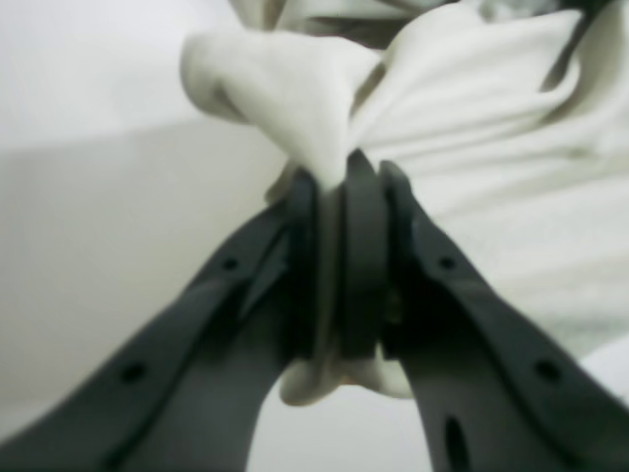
Range to point (36, 283), in millimeters? A rough figure will do. Answer in JSON.
Answer: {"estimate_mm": 203}
How far into the scene is point (53, 39), counting from the camera, in millimeters? A rough figure will do. Answer in JSON.
Answer: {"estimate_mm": 207}
How much distance separates the camera from point (162, 185), in millimeters? A rough figure will do. Answer in JSON.
Answer: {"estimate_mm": 201}
Quick one: how much further out is point (137, 294) than point (318, 129), in millimeters? A rough figure will do. Answer in JSON.
Answer: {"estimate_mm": 92}
